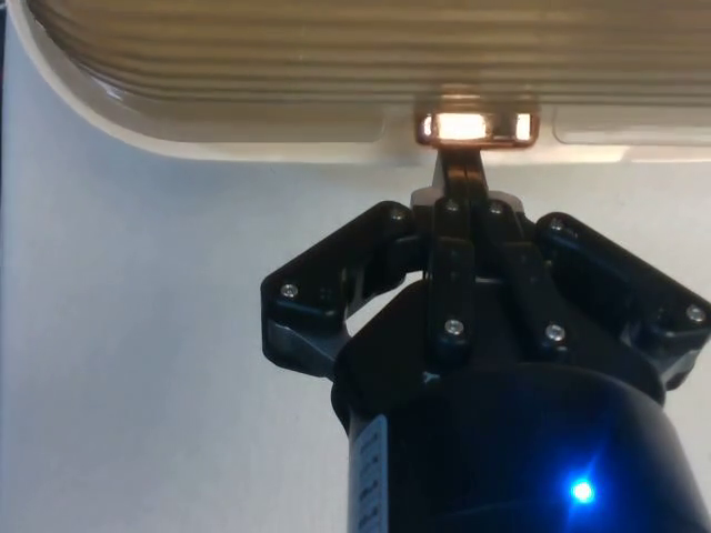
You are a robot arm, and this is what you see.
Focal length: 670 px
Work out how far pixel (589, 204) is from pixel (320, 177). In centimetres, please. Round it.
18 cm.
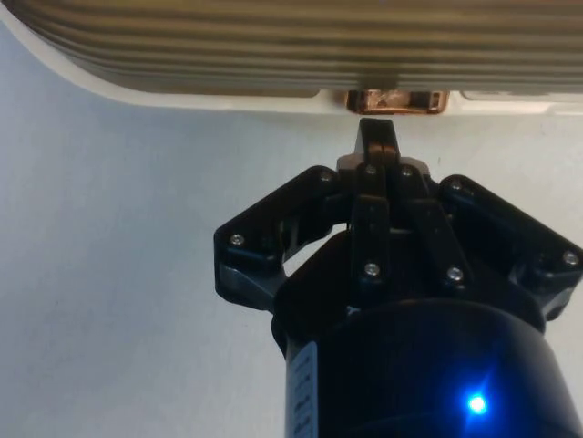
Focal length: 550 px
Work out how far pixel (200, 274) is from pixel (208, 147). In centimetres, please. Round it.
11 cm.
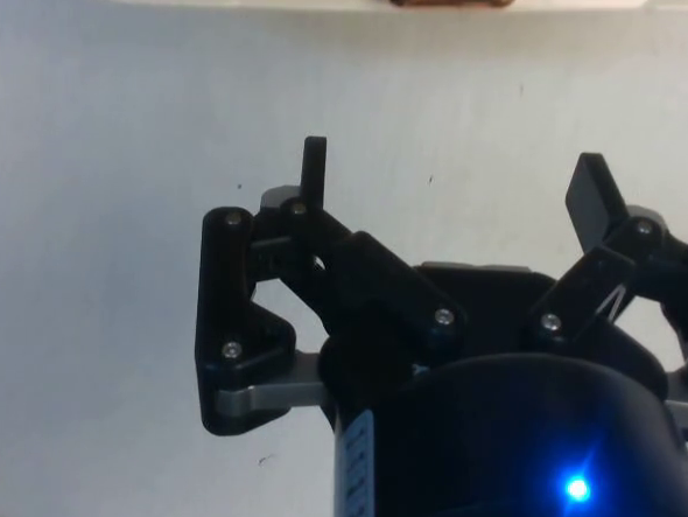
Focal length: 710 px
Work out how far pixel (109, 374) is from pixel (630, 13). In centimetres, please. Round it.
41 cm.
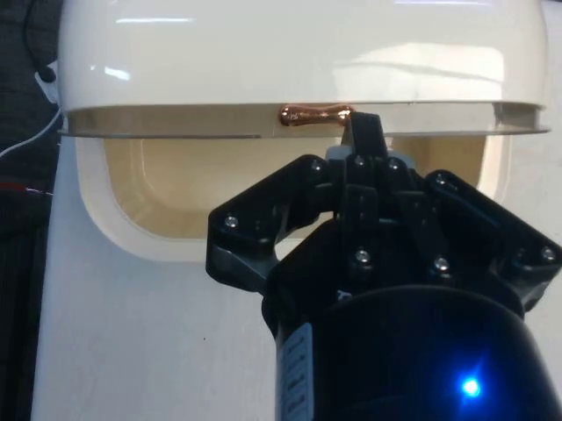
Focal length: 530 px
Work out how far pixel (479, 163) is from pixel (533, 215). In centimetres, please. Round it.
19 cm.
